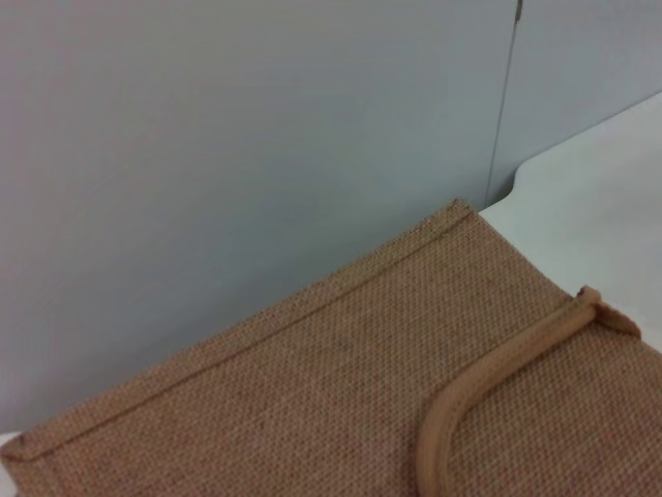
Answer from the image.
Question: Depth to the point at <179, 35>, please. Round it. Spell it out.
Answer: Twenty-seven centimetres

Question: Work out how far the point at <31, 61> is from the camera's viewpoint. Round it. Spell it out.
Answer: Twenty-four centimetres

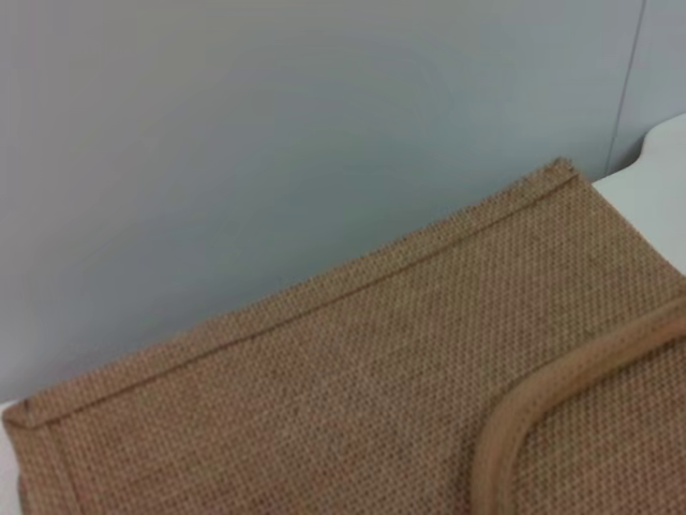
Question: Depth to the point at <279, 82>, please. Round it. Spell it out.
Answer: Twenty-eight centimetres

Question: Work out how far the point at <56, 251> is from the camera's viewpoint. Round it. Spell it out.
Answer: Twenty-seven centimetres

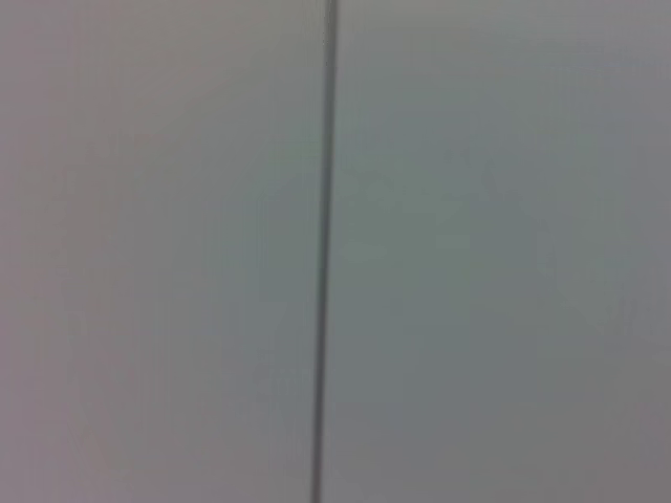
Question: Depth to the point at <543, 215>, please. Round it. Spell it out.
Answer: Thirty-three centimetres

Question: Work out how far the point at <204, 68> is from the camera's viewpoint. Round it. Spell it out.
Answer: Thirty centimetres

